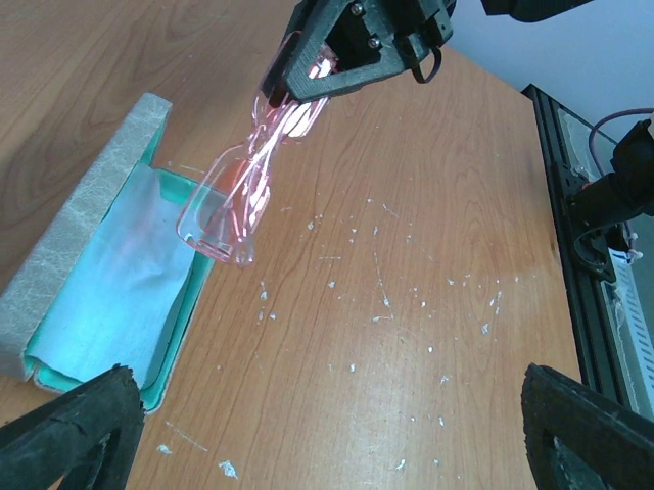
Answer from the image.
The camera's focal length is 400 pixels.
Estimate the distance between the camera and the light blue cloth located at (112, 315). No need to be exact. Answer: about 238mm
Looking at the gripper, is the light blue cloth off to its left or its right? Answer: left
